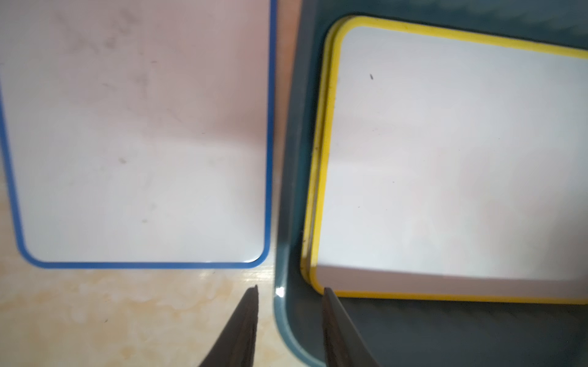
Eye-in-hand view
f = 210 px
To line up with the blue-rimmed whiteboard seen at [137, 111], the gripper must shift left.
To be in line with the yellow-rimmed whiteboard seen at [452, 209], the fingertips should slide 5.6 in right.
Depth-wise, along the approach, the blue-rimmed whiteboard seen at [137, 111] lies in front of the fingers by 4.2 in.
The gap from the gripper tips to the yellow strip seen at [356, 22] is around 7.0 in.
The approach depth from the fingertips to the yellow-rimmed whiteboard seen at [452, 209] is about 3.5 in.
